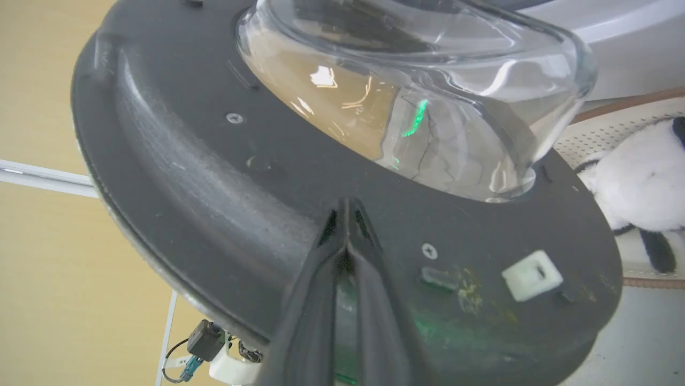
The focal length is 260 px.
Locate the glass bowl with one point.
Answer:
(427, 80)

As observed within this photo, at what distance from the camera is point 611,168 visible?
0.368 meters

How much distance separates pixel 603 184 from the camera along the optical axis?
0.379 metres

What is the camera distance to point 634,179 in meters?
0.336

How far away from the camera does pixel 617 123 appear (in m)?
0.374

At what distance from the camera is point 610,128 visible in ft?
1.272

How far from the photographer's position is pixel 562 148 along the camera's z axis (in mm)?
466

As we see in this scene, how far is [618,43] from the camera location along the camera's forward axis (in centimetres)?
30.8
